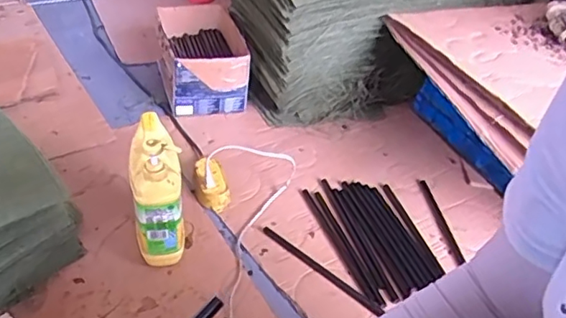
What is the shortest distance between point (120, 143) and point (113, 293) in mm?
384

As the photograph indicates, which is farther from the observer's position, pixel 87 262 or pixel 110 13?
pixel 110 13

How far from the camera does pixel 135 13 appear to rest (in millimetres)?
1623

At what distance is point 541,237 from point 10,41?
1.44 metres

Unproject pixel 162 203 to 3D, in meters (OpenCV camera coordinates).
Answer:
(-0.175, 0.065, 0.806)

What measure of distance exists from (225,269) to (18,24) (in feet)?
3.50

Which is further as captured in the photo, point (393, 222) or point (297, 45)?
point (297, 45)

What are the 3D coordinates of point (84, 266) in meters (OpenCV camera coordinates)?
(-0.323, 0.176, 0.885)

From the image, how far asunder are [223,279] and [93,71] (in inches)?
29.11

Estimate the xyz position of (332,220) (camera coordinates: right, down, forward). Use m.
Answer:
(0.086, 0.110, 1.029)

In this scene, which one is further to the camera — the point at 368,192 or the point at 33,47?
the point at 33,47

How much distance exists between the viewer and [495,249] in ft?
1.42

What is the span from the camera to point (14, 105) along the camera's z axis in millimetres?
1205

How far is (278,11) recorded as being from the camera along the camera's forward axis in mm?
1125

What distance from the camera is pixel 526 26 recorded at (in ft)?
3.99

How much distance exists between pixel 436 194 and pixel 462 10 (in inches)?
15.94

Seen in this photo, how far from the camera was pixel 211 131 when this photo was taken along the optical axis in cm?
122.6

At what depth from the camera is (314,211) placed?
1042 millimetres

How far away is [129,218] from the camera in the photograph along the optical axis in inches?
38.21

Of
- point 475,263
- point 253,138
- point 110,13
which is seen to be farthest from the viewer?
point 110,13

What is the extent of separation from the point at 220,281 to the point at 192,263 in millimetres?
62

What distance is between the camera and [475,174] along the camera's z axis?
1170 mm

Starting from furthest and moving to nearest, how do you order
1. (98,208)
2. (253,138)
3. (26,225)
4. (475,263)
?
(253,138)
(98,208)
(26,225)
(475,263)
